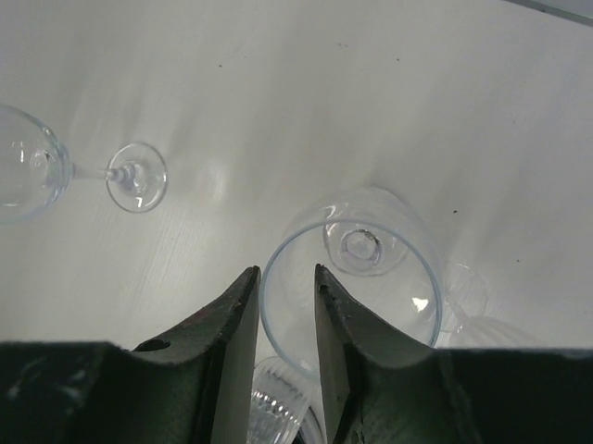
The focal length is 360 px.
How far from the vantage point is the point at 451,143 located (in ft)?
0.962

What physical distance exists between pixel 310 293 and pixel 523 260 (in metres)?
0.176

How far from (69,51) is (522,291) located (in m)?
0.484

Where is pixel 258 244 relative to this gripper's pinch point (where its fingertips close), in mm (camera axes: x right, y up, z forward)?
(-31, 2, 188)

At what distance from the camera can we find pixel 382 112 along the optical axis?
0.998 feet

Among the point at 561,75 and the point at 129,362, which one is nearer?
the point at 129,362

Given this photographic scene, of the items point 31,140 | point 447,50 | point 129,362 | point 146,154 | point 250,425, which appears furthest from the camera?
point 146,154

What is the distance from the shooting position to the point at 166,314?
14.36 inches

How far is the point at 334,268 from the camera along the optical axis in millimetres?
322

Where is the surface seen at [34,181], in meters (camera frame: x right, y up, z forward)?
(-0.182, 0.030, 0.250)

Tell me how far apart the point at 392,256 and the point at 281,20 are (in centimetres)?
22.9

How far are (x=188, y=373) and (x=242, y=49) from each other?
337 millimetres

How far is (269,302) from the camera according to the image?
339mm

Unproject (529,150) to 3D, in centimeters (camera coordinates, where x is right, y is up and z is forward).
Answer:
(18.2, 5.8, 28.0)

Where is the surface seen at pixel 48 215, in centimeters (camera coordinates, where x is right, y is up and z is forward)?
(-27.0, 1.0, 39.2)

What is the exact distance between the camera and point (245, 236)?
0.340 metres

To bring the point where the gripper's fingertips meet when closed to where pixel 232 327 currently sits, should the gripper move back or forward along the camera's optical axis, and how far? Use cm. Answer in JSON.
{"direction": "back", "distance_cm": 6.5}

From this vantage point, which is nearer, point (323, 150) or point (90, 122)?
point (323, 150)

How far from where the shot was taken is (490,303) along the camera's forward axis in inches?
11.56

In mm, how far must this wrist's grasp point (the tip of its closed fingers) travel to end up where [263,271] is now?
190

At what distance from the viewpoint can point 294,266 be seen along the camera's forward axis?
331 millimetres

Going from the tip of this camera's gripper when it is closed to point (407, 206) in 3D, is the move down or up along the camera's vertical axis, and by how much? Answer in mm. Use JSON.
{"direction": "up", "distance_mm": 36}

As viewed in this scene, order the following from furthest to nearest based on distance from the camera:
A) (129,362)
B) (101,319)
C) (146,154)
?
(101,319) > (146,154) > (129,362)

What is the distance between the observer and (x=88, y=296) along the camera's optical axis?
0.385 m

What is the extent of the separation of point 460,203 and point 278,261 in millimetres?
163

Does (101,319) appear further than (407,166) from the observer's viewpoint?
Yes

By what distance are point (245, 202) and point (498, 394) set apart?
1.035 feet
